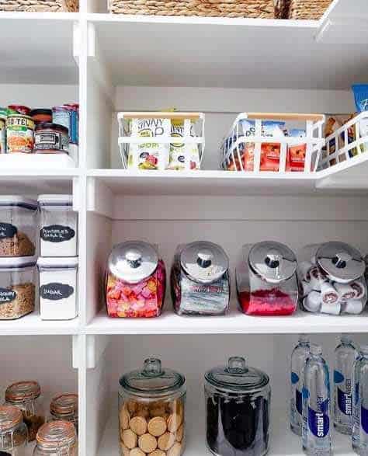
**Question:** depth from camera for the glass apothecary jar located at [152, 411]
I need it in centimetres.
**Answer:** 167.4 cm or so.

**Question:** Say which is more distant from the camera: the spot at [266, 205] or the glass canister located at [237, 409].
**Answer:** The spot at [266, 205] is further away.

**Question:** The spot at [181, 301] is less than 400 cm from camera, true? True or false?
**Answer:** true

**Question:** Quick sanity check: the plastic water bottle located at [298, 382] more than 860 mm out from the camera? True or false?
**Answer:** true

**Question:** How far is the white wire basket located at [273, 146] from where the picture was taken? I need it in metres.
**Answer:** Estimated at 1.659 m.

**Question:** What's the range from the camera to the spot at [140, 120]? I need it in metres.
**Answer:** It's 1.673 m away.

